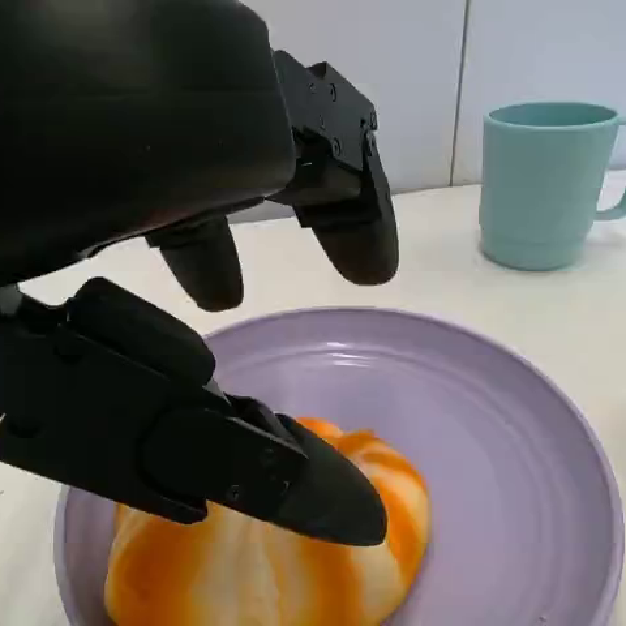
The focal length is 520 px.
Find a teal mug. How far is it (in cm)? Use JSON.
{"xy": [547, 153], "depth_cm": 31.2}
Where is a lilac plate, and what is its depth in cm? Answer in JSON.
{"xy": [526, 548], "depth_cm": 18.0}
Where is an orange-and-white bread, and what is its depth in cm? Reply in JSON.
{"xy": [227, 570], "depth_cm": 14.7}
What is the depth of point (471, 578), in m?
0.175
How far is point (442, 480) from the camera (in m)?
0.211
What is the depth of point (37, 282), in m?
0.399
